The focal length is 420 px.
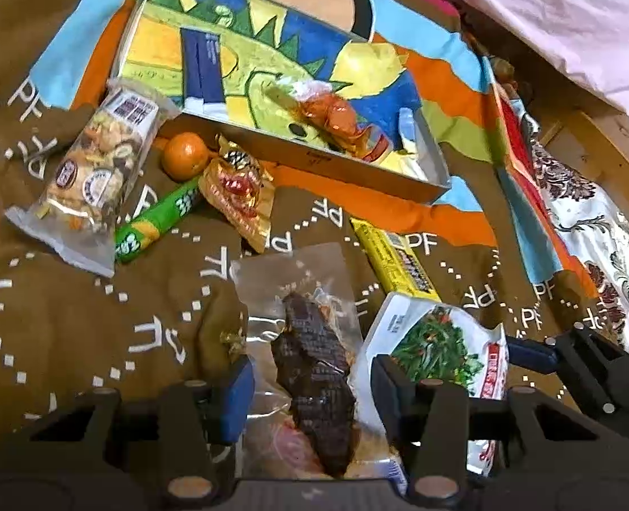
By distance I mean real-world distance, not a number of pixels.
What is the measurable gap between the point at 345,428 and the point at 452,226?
1.092 ft

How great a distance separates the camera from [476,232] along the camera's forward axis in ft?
1.404

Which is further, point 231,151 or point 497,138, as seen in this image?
point 497,138

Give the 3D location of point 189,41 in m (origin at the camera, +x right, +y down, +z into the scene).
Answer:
(-0.128, -0.220, 0.376)

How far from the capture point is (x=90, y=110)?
25.1cm

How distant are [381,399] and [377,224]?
0.266 m

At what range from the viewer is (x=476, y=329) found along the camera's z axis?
0.763 ft

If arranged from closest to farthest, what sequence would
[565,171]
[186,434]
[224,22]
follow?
[186,434] → [224,22] → [565,171]

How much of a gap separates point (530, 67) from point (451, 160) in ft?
1.924

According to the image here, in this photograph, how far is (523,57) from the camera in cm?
87.1

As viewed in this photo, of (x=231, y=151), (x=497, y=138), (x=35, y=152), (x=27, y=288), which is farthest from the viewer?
(x=497, y=138)

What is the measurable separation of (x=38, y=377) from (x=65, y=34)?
0.251 m

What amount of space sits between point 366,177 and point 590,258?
1.117ft

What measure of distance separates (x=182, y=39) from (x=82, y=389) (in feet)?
1.183

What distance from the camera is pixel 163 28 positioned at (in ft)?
1.216

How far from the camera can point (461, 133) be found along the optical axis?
570mm

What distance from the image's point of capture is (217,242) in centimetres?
23.6

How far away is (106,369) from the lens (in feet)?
0.500

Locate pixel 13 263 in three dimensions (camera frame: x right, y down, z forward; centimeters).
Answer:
(-13.7, 0.3, 15.6)

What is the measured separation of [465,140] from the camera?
56.5 centimetres

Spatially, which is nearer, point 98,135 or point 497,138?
point 98,135

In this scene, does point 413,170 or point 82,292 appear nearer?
point 82,292

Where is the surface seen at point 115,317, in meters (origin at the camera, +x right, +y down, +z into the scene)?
(-0.089, 0.027, 0.172)
